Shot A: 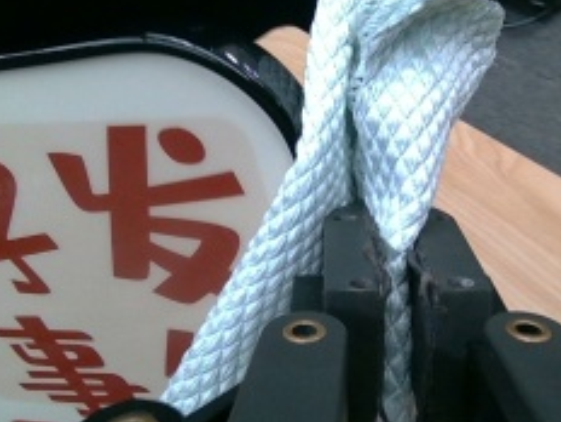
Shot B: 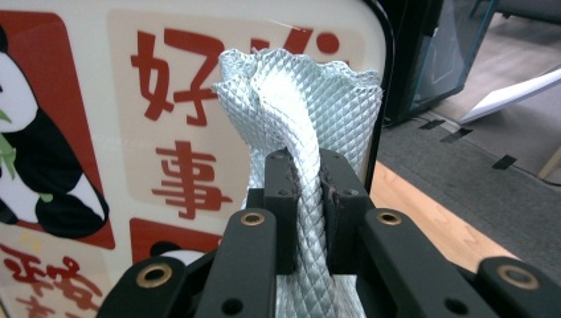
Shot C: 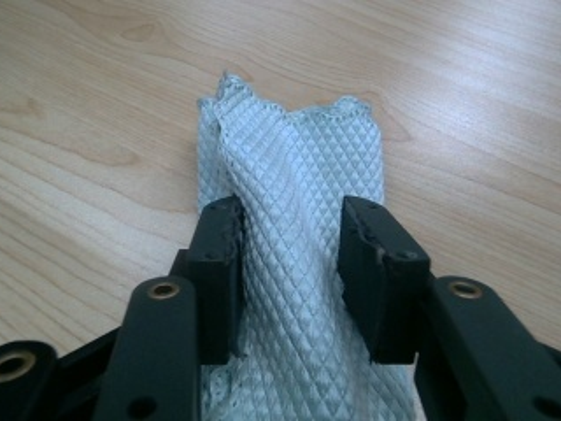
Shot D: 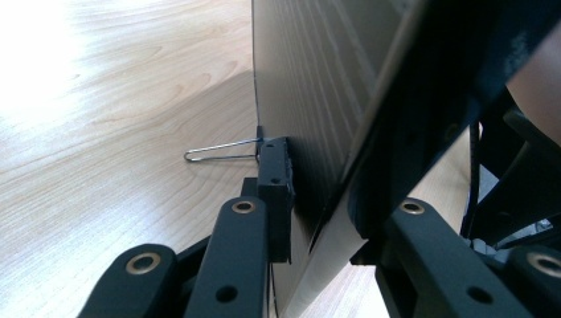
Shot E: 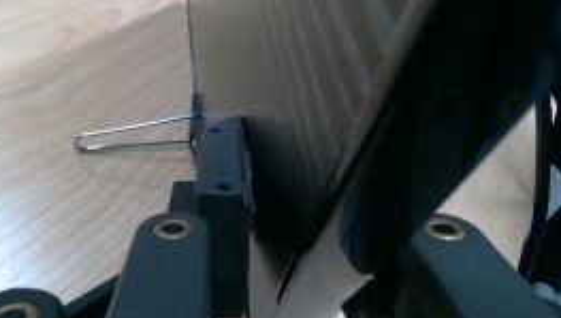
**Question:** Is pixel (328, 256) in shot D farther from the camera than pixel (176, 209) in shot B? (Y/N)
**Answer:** N

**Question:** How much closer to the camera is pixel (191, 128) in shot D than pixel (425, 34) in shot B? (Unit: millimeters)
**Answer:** 895

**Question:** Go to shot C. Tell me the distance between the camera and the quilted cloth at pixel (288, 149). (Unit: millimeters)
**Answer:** 112

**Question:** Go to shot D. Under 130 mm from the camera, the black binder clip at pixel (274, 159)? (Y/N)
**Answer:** Y

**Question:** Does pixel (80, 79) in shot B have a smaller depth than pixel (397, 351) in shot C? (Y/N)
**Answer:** N

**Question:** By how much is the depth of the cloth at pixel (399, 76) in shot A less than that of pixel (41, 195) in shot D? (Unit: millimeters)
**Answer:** 112

